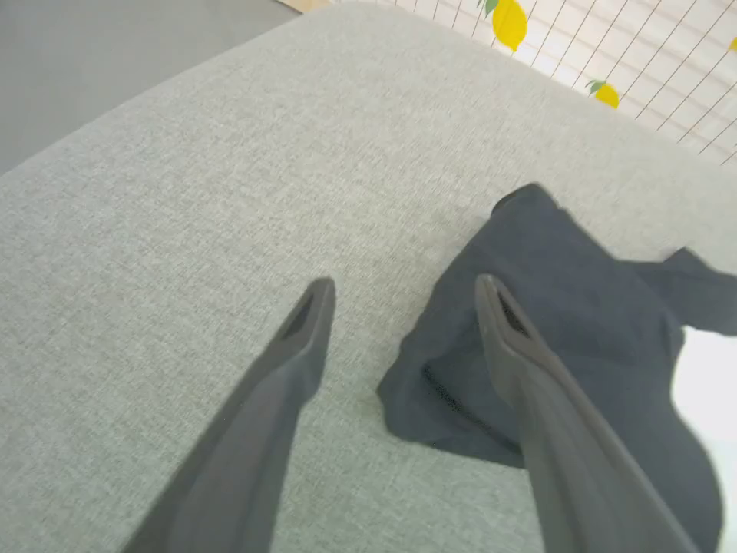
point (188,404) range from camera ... 6.2 inches
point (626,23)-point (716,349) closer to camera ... point (716,349)
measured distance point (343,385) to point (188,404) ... 2.5 inches
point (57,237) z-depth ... 7.7 inches
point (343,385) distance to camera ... 6.6 inches
